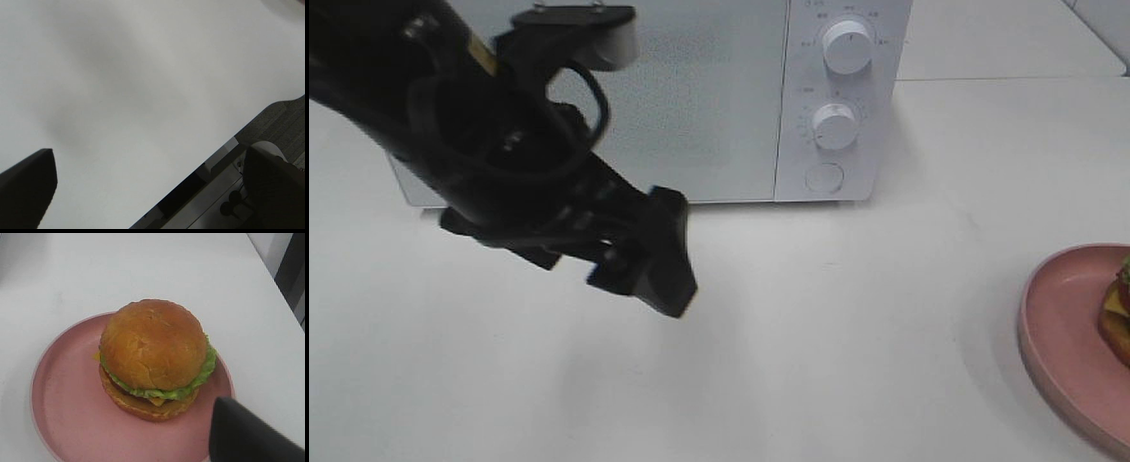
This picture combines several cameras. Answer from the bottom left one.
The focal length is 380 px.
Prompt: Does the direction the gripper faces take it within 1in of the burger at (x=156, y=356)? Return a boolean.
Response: False

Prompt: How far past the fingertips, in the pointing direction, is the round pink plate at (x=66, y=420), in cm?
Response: 20.5cm

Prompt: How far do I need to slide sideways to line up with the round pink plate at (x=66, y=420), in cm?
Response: Left 3.5cm

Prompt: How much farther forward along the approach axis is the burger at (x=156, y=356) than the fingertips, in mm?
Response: 180mm

